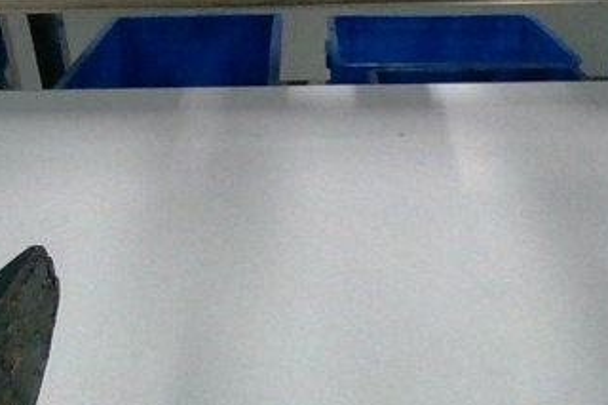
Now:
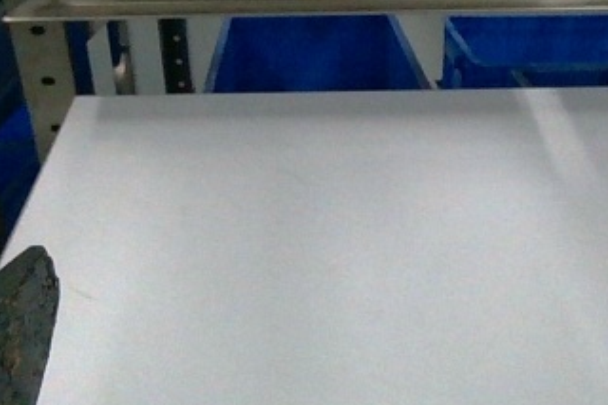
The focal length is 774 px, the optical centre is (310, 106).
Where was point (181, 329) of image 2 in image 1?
out of view
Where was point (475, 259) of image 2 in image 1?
hidden
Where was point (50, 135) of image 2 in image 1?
out of view
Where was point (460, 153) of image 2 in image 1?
[97, 148]
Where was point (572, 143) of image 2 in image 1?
[213, 140]
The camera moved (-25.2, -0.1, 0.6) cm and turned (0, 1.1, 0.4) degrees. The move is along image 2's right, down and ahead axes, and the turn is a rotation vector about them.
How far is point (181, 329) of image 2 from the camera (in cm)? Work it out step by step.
In image 1: out of view, so can't triangulate
Depth by eye ≈ 37.9 cm
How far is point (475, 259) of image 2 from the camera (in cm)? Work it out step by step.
In image 1: hidden, so can't triangulate
Depth by eye ≈ 42.3 cm
